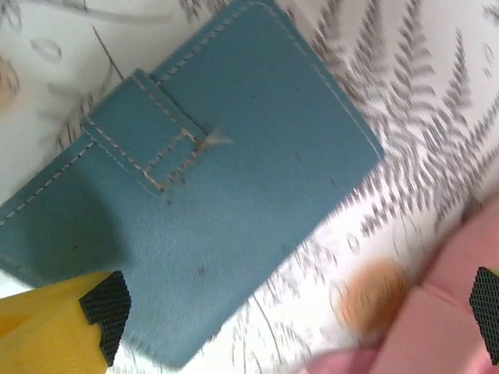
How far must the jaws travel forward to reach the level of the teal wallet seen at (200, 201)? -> That'd be 2.6 centimeters.
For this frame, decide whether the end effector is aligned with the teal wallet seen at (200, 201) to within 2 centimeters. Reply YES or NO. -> NO
